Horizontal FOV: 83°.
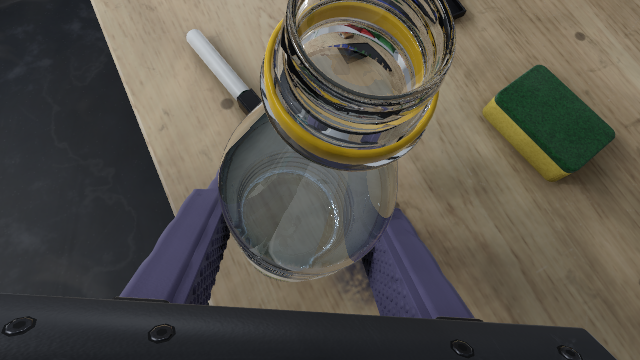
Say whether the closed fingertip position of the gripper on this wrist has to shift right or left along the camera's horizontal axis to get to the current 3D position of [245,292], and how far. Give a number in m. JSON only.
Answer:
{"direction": "left", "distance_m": 0.046}

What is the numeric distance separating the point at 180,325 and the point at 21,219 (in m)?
1.460

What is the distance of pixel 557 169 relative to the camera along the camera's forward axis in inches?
12.50

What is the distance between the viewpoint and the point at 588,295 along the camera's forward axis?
30.4cm

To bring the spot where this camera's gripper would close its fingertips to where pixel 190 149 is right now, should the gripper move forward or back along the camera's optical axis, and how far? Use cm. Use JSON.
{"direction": "forward", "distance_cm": 11.9}

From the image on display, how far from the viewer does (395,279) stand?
0.118 meters

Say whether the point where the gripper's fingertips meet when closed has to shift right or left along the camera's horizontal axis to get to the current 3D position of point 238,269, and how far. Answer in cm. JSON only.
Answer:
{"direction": "left", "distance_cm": 5.3}

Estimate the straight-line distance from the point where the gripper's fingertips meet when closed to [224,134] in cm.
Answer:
15.4

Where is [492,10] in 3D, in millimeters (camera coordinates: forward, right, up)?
(403, 193, 189)

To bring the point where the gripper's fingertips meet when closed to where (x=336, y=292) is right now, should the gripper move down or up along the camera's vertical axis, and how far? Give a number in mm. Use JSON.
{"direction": "down", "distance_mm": 87}

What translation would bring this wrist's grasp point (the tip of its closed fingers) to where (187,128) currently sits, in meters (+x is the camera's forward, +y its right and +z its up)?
(0.126, -0.109, 0.052)

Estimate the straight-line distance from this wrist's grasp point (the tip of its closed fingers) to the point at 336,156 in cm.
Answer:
15.2

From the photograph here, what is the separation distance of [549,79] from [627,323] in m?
0.219

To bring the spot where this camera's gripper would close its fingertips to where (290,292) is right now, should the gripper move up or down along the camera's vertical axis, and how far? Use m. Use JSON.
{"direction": "down", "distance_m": 0.087}

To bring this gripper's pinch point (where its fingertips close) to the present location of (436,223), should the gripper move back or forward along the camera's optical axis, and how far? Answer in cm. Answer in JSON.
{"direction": "forward", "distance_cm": 10.9}

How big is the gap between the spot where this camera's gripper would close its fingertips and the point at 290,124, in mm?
152

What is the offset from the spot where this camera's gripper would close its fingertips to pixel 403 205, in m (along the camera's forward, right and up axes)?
(0.113, 0.088, -0.019)

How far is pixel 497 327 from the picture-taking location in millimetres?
81

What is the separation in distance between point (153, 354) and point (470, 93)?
37.2 cm

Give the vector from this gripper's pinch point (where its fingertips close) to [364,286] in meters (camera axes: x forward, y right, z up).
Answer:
(0.088, 0.050, -0.083)
